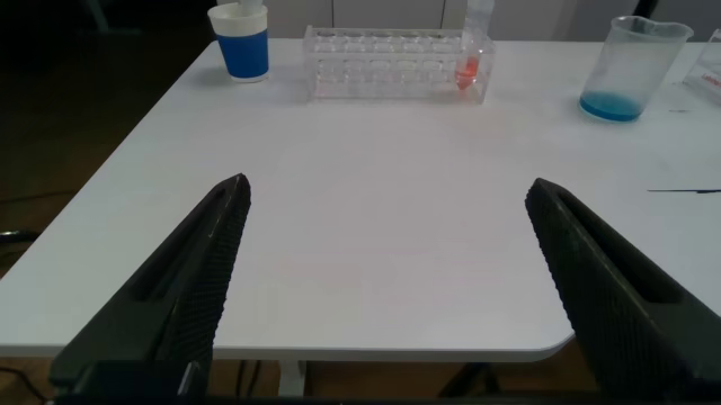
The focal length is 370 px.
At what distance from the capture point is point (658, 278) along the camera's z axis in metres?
0.08

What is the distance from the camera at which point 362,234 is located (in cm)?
31.1

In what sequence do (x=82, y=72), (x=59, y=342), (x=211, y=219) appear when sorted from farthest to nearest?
(x=82, y=72), (x=59, y=342), (x=211, y=219)

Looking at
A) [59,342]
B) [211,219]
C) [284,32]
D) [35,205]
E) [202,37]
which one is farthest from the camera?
[202,37]

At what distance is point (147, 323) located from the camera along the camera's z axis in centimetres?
6.7

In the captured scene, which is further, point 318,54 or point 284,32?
point 284,32

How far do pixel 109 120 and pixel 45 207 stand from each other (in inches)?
26.74

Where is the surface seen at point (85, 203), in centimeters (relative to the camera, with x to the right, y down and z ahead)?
(-25.2, 0.1, 33.8)

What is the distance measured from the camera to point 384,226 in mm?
317

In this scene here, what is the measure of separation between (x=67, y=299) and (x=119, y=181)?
5.45 inches

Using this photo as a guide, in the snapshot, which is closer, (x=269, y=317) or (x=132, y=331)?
(x=132, y=331)

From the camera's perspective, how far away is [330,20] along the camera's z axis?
1313 millimetres

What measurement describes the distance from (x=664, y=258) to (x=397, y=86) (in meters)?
0.34

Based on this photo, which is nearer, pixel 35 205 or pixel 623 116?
pixel 623 116

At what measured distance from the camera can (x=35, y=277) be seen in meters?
0.28

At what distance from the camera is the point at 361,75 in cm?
47.1

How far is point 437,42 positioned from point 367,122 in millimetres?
145

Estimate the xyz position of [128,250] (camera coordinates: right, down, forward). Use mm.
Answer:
(-184, 40, 296)

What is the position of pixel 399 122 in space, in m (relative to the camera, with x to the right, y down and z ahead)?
(0.056, -0.098, 0.449)

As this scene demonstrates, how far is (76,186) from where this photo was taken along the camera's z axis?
1.54m

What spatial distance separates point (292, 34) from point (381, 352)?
130.2 cm

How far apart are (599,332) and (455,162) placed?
31.8 centimetres

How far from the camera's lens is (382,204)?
338 mm
